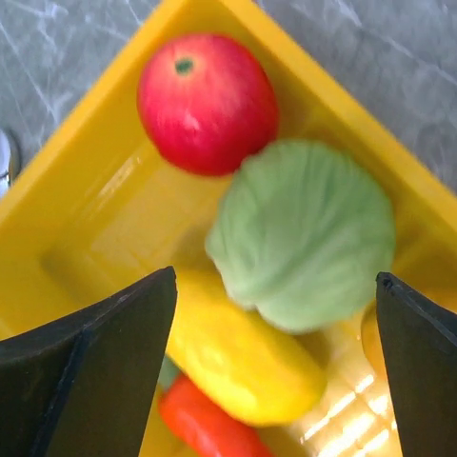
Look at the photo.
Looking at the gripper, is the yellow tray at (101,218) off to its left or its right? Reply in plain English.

Compared with the jaws, the yellow tray at (101,218) is off to the left.

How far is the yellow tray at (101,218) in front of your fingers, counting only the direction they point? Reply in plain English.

The forward offset of the yellow tray at (101,218) from the gripper's fingertips along the approach axis is 113 mm.

